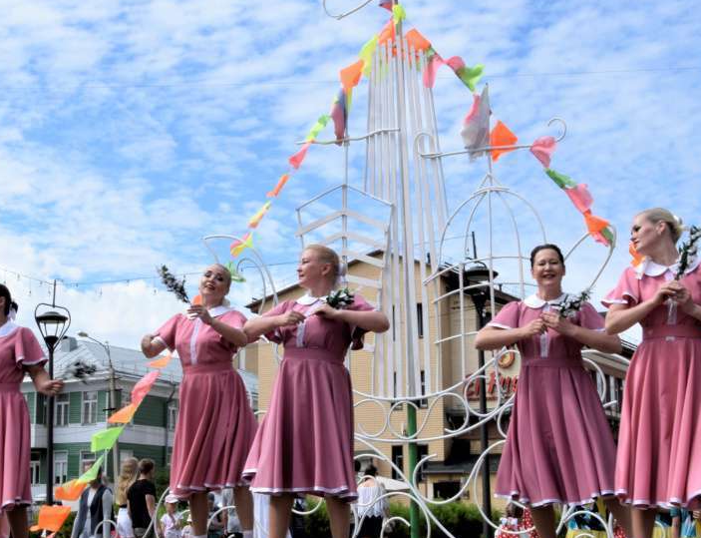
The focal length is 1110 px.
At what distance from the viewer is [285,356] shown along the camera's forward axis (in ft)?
17.2

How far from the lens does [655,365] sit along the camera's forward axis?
455 centimetres

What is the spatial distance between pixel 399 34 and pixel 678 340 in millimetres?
3928

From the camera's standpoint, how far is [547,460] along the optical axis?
17.2 ft

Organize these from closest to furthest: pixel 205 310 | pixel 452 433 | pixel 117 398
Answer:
pixel 205 310
pixel 452 433
pixel 117 398

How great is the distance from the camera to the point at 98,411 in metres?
38.6

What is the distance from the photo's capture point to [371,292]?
789 cm

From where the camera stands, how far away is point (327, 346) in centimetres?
519

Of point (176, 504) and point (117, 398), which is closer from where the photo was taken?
point (176, 504)

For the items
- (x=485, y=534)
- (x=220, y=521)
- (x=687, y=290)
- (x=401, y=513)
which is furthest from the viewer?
(x=401, y=513)

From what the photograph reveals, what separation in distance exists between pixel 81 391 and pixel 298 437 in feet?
114

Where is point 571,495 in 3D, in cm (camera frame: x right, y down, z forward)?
(102, 104, 515)

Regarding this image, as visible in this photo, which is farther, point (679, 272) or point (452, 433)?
point (452, 433)

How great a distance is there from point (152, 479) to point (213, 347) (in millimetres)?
4732

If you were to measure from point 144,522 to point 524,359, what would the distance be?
19.9ft

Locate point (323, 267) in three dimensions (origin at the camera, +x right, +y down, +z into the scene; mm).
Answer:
(-127, -9, 5241)

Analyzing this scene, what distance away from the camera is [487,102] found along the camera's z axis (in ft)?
24.3

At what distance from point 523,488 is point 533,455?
17 centimetres

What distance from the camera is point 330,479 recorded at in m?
4.99

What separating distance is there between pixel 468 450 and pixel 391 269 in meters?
24.2

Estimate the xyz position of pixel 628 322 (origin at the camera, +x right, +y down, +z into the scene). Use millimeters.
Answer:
(1132, 219, 4544)

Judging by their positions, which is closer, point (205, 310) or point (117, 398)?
point (205, 310)

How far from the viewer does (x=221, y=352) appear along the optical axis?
5960 millimetres
